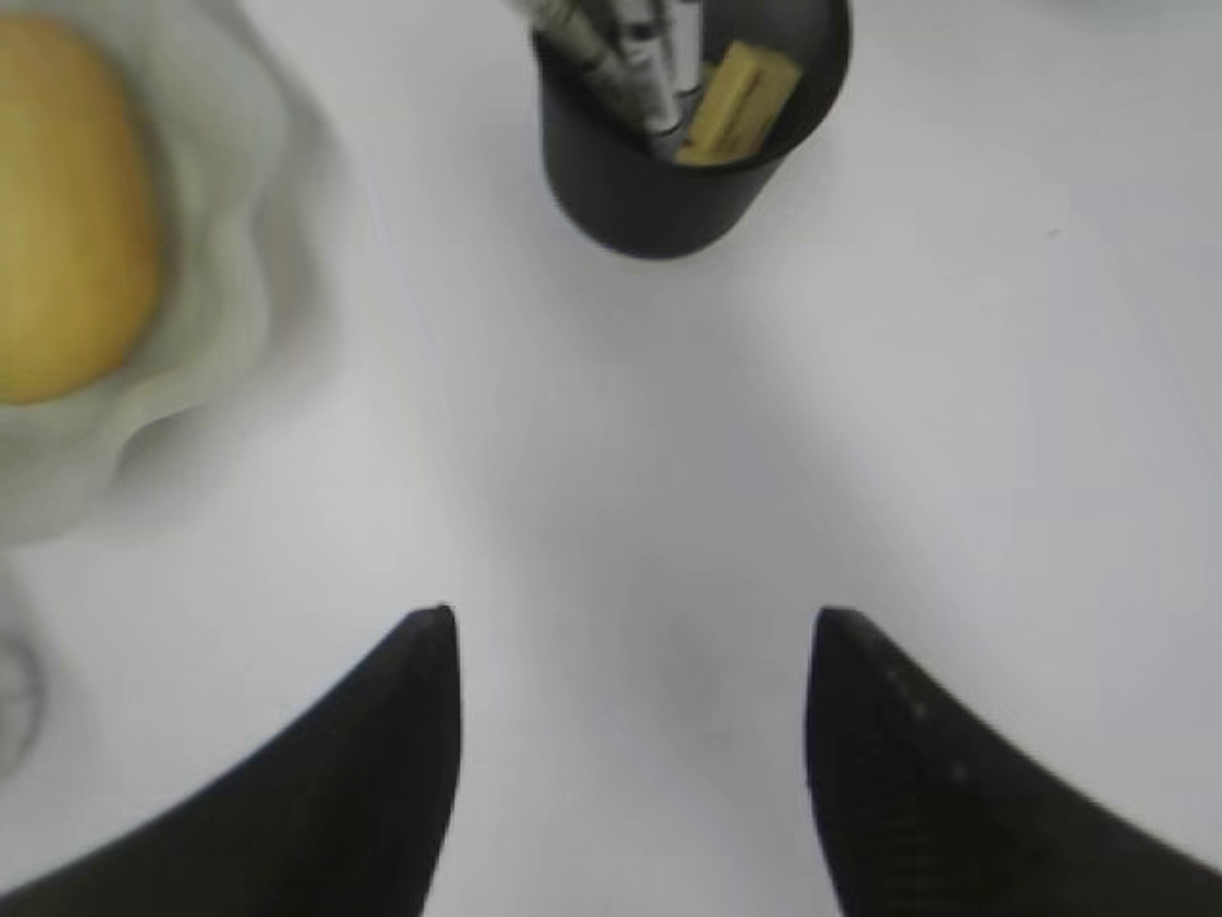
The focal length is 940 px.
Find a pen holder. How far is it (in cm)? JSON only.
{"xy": [650, 182], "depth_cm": 25.4}
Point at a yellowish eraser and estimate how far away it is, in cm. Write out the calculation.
Pixel: (739, 100)
Edges: (703, 96), (771, 127)
Span in the image = sqrt((771 - 703)**2 + (127 - 96)**2) = 75 px
True span ~ 2.2 cm
Depth = focal length * true span / span in the image = 940 * 2.2 / 75 = 27.6 cm
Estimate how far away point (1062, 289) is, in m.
0.343
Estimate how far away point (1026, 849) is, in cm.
6.9
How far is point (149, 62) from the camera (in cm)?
29.5
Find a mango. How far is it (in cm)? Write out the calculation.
Pixel: (58, 213)
Edges: (81, 37), (81, 386)
Span in the image = 386 - 37 = 349 px
True span ~ 10.5 cm
Depth = focal length * true span / span in the image = 940 * 10.5 / 349 = 28.3 cm
